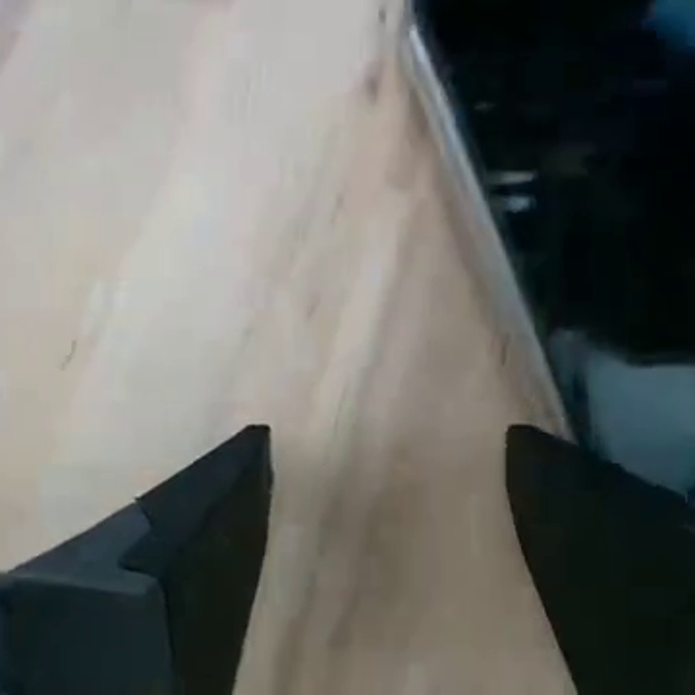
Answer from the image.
**Question:** depth from camera for the black smartphone near (607, 174)
[millimetres] Roughly is fine.
**Answer:** 121 mm.

**Question:** How far must I translate sideways so my jaws align with the black smartphone near (607, 174)? [millimetres] Roughly is fine.
**Answer:** Right 45 mm.

